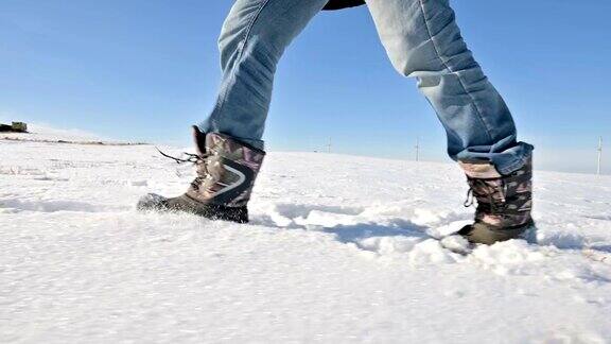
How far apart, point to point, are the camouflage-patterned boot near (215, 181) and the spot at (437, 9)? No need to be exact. ~2 feet
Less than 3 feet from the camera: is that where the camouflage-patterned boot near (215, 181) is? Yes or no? no
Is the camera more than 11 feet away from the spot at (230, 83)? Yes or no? no
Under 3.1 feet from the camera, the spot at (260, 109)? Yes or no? no
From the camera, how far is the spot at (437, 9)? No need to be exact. ~6 feet
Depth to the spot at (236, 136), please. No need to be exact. ~6 feet
